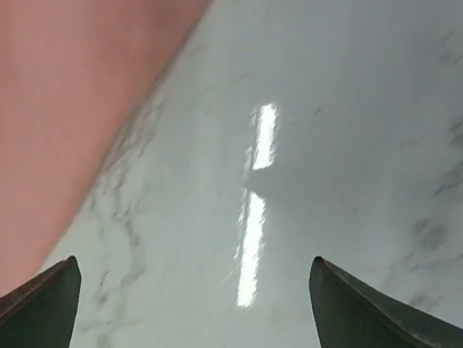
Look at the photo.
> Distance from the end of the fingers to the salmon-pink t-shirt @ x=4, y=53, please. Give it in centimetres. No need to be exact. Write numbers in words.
Nineteen centimetres.
